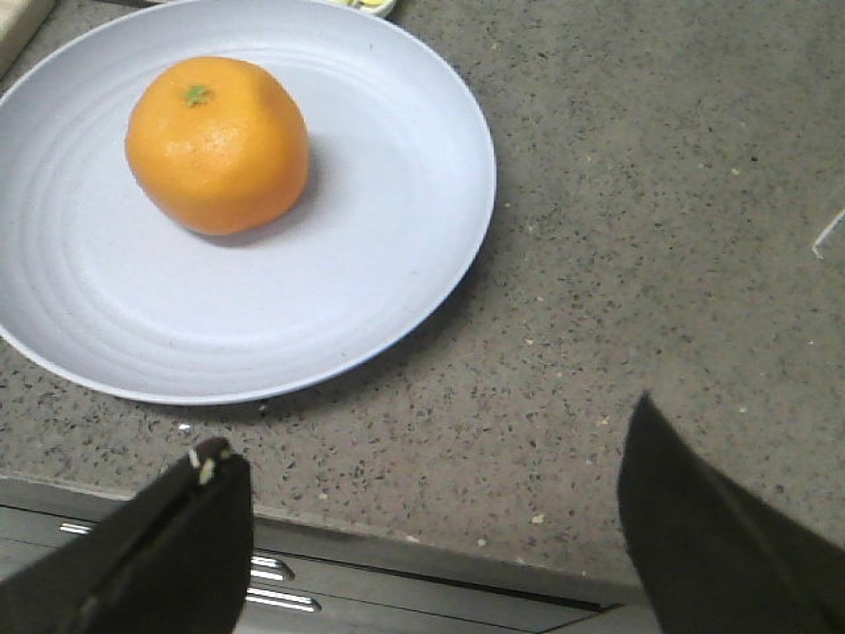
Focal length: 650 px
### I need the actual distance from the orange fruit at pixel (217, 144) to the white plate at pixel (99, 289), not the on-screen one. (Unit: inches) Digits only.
3.4

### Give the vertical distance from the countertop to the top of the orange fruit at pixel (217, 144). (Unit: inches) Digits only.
2.4

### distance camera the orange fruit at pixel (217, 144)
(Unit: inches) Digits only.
9.9

